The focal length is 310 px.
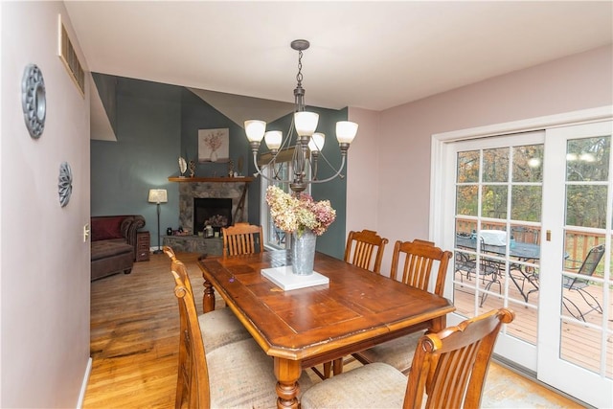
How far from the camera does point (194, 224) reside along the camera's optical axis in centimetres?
684

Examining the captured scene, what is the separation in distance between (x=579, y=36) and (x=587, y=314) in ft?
5.79

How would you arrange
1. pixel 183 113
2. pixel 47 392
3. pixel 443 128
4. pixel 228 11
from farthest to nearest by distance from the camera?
pixel 183 113 → pixel 443 128 → pixel 228 11 → pixel 47 392

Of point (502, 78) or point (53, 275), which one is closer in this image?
point (53, 275)

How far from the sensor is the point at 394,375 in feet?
4.60

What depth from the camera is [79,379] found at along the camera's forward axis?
6.22 feet

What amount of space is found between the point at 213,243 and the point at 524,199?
5364mm

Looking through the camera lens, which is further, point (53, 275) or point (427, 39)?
point (427, 39)

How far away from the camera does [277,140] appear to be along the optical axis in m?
2.32

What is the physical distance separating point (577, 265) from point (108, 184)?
279 inches

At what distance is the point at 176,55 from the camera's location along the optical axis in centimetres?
212

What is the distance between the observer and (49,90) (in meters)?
1.27

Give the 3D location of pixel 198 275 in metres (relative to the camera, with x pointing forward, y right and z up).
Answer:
(4.80, -1.68, -1.10)

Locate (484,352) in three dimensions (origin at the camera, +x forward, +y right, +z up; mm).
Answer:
(1124, 646, -536)

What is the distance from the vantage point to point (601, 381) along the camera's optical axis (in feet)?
6.41

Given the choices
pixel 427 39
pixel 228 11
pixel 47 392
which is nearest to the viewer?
pixel 47 392

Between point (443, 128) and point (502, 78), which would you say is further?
point (443, 128)

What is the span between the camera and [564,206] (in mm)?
2139

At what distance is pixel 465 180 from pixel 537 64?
39.9 inches

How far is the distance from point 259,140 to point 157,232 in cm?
548

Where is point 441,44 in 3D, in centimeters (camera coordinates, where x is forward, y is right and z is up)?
(195, 85, 101)

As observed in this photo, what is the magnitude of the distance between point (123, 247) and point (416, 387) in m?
4.96

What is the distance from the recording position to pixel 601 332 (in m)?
2.00
